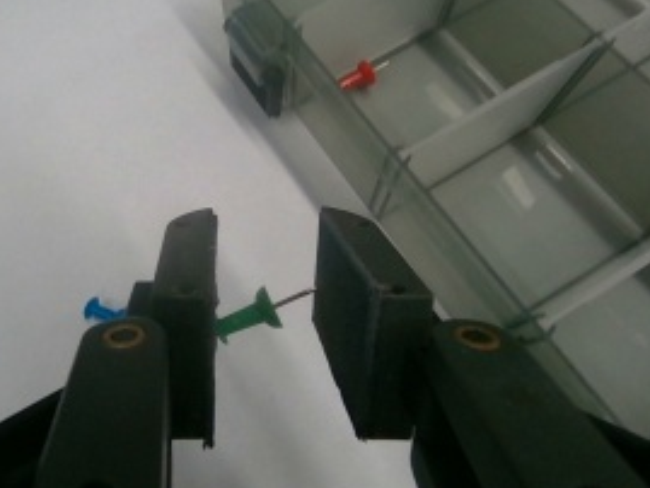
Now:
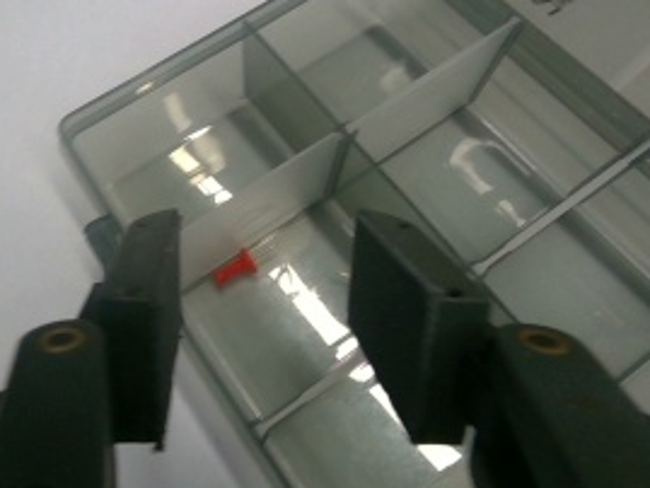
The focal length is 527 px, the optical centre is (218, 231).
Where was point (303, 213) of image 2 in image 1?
[415, 41]
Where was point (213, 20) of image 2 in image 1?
out of view
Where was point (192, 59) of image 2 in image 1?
out of view
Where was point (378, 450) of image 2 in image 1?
[486, 237]
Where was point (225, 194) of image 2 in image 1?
hidden
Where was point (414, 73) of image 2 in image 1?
out of view
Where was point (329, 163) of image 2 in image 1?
out of view
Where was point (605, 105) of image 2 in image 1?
out of view
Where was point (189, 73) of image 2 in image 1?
out of view
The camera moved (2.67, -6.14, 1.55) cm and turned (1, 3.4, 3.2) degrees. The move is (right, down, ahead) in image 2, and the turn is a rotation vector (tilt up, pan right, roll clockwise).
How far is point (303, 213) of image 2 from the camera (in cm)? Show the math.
In image 1: (415, 41)
Lens distortion: small
With the camera's turn undone = (415, 41) rotated by (-1, -3.4, -3.2) degrees = (369, 45)
Shift in y = 45 − 213 = -168 px
Pixels from centre = 45 − 231 = -186 px
Depth = (focal length × move down − pixels from centre × move ahead) / shift = (527 × (-6.14) − (-186) × 1.55) / (-168) = (-3235.78 − (-288.3)) / (-168) = -2947.48 / (-168) = 17.5 cm
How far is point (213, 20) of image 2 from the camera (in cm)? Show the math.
In image 1: out of view, so can't triangulate
Depth ≈ 20.7 cm
